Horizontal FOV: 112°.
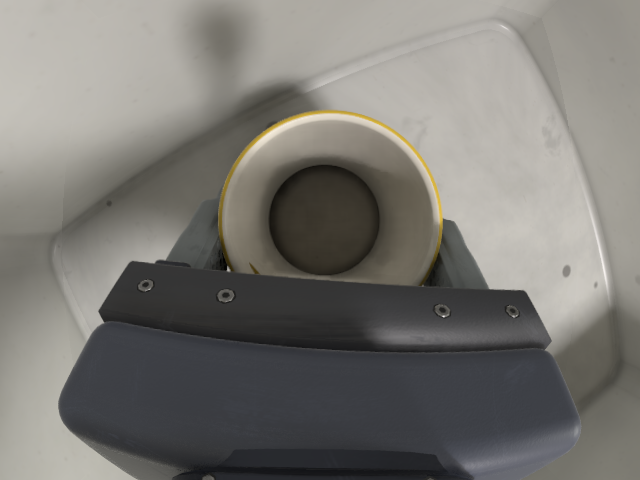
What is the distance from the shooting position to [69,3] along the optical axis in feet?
0.231

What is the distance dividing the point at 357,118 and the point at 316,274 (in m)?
0.114

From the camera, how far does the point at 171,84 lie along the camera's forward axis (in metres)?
0.158

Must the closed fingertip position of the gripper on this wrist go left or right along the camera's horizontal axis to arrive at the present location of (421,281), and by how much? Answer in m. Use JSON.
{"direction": "right", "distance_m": 0.032}

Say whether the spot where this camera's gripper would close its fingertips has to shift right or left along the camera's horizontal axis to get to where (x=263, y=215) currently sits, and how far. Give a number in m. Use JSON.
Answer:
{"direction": "left", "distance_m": 0.036}

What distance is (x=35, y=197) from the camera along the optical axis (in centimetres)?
16.9

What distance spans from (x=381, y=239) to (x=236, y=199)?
0.319 ft

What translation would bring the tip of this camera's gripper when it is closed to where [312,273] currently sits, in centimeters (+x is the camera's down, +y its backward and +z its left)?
(4.2, -3.9, 0.9)

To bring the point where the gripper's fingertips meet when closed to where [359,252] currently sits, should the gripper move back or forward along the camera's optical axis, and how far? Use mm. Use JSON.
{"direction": "forward", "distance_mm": 39}

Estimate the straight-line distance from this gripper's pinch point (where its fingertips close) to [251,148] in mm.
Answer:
61

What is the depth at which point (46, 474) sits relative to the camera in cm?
13.2

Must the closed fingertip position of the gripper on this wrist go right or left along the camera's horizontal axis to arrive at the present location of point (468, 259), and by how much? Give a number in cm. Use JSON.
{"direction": "right", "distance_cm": 5.0}

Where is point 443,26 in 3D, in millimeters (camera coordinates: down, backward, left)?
(-184, -227, -106)

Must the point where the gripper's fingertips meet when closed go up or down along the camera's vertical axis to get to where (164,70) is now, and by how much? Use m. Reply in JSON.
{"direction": "up", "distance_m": 0.067}

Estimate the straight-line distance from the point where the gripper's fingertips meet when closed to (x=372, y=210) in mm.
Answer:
47

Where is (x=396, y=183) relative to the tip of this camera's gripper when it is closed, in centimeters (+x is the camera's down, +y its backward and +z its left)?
(-0.4, 1.8, -3.0)

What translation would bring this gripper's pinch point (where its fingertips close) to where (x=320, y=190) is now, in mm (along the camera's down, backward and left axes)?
(-8, -36, 4)

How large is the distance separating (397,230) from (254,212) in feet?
0.230

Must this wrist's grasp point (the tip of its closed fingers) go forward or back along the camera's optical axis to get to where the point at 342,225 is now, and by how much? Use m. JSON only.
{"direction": "forward", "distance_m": 0.038}

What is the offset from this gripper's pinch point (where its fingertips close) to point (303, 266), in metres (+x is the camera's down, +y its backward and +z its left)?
(0.038, -0.039, 0.015)
